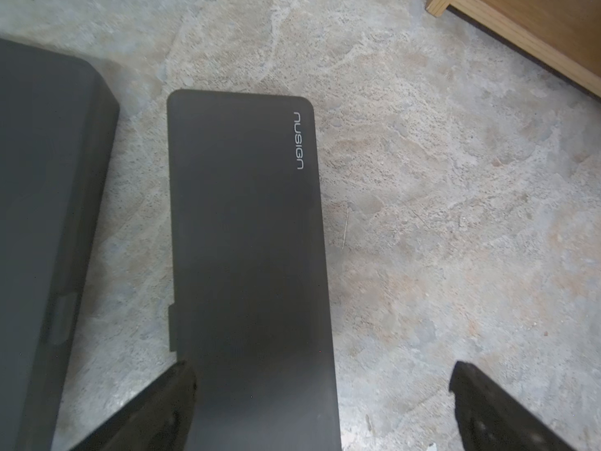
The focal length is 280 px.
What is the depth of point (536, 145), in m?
0.215
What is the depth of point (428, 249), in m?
0.178
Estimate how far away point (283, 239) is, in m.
0.130
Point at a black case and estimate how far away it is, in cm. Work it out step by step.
Location: (249, 312)
Edges: (174, 277), (325, 265)
Apparent size = √((325 − 174)² + (277 − 265)²) = 151 px
Real size ≈ 6.5 cm
Distance = focal length × real size / apparent size = 280 × 6.5 / 151 = 12.1 cm
